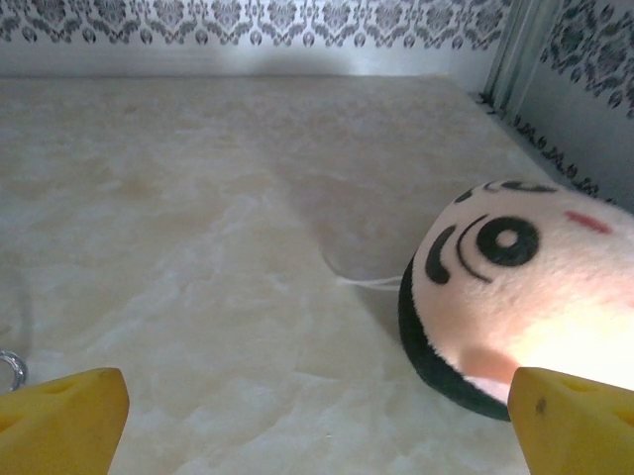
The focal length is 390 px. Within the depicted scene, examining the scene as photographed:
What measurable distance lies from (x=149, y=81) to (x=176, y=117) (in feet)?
0.323

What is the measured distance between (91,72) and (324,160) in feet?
1.028

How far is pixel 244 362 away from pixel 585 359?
14.1 centimetres

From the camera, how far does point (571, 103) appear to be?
405 mm

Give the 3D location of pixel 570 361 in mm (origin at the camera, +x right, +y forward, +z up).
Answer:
(81, 123, -38)

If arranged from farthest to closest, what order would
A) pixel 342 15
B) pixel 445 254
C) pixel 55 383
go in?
1. pixel 342 15
2. pixel 445 254
3. pixel 55 383

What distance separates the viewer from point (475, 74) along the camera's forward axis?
1.614ft

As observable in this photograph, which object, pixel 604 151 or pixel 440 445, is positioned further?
pixel 604 151

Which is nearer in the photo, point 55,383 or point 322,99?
point 55,383

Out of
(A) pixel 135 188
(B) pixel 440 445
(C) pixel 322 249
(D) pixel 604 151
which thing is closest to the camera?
(B) pixel 440 445

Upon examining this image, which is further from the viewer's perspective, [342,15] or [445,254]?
[342,15]

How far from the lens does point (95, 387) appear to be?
8.2cm

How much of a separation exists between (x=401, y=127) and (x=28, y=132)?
344mm

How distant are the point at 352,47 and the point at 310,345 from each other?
38.3 centimetres

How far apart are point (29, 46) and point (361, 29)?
36.4cm

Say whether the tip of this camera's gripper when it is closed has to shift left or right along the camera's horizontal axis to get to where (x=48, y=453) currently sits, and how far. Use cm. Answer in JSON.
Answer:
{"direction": "left", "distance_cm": 4.8}

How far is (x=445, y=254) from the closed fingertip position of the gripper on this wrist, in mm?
77

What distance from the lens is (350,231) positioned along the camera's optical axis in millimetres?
268

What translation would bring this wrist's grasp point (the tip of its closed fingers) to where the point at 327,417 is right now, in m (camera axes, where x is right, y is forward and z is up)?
(0.004, 0.081, -0.043)

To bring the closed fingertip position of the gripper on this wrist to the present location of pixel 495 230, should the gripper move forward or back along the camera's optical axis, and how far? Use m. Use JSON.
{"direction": "forward", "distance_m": 0.047}

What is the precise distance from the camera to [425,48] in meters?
0.466

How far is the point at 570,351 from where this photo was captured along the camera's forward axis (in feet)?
0.403

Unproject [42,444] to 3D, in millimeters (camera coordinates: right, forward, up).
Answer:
(-47, 66, -35)

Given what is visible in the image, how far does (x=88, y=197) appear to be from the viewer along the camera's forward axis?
0.281 m

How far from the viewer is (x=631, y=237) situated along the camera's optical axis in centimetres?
13.7

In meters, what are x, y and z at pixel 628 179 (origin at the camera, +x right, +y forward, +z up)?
(0.277, 0.343, 0.055)

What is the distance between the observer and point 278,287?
0.228m
